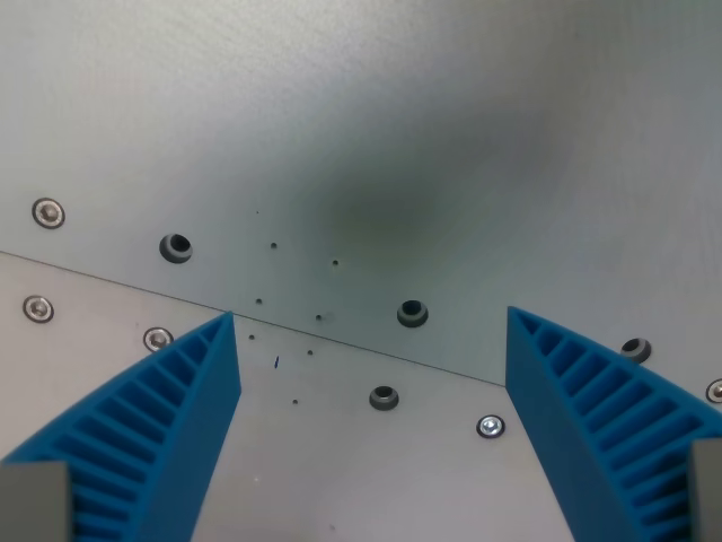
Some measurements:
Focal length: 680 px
Which of these is closer to the viewer: the spot at column 386, row 69 or the spot at column 93, row 333?

The spot at column 386, row 69.

Camera distance of the spot at column 487, row 88?

34.7 cm.

I want to know how far the spot at column 223, row 140 is from the camera.

36.0 cm.

